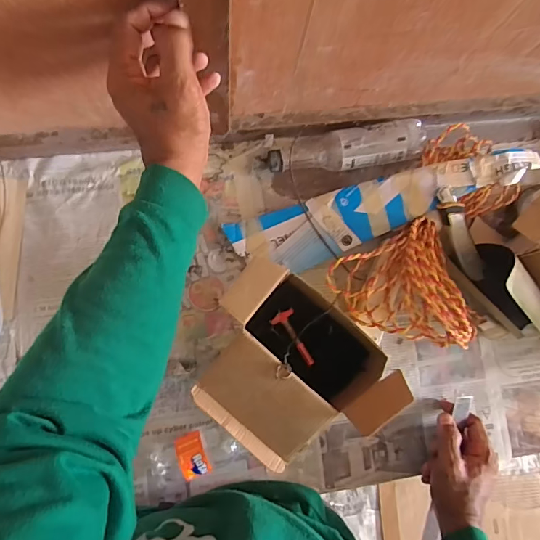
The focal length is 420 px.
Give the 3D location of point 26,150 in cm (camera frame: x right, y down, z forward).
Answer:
(-31.3, -15.3, 54.4)

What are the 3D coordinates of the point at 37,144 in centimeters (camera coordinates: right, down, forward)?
(-29.7, -16.0, 54.1)

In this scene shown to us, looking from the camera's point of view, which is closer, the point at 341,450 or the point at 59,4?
the point at 59,4

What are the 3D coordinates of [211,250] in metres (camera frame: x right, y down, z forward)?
(-0.080, -0.026, 0.583)

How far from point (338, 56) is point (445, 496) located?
52.5 centimetres

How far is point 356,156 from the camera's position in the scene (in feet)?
1.88

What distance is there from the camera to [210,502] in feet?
1.37

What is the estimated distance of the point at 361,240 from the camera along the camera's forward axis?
57.2cm

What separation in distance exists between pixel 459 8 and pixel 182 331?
47.9cm

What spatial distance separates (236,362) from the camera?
0.48 meters

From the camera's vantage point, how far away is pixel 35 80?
44.5cm

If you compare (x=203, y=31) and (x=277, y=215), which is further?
(x=277, y=215)

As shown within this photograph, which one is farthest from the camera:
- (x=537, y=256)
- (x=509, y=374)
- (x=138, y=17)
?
(x=509, y=374)

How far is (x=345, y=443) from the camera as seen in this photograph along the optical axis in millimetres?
566

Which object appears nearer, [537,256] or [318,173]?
[537,256]

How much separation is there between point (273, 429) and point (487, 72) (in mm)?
516

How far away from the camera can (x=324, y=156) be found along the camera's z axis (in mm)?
594

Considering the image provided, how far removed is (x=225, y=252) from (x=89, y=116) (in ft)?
0.79

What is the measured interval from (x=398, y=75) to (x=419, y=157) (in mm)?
118

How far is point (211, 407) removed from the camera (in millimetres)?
484

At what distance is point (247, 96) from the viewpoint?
0.52 metres

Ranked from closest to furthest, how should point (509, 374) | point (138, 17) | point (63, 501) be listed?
point (63, 501) → point (138, 17) → point (509, 374)

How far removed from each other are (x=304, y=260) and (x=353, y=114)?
216mm
